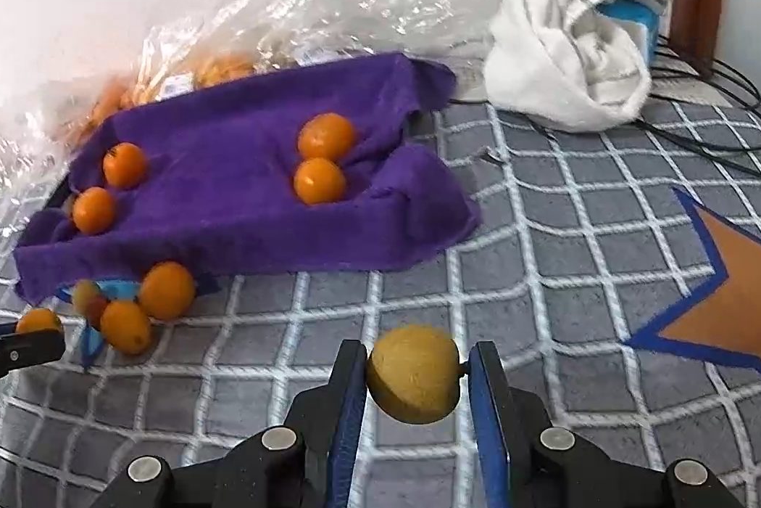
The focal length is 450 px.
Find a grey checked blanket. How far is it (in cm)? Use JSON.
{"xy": [583, 246], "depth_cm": 23.5}
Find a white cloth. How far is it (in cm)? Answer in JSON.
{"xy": [559, 62], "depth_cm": 28.4}
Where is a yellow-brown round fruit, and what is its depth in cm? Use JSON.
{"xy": [414, 363], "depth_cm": 10.3}
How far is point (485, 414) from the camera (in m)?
0.09
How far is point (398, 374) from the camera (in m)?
0.10
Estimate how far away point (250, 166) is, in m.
0.33
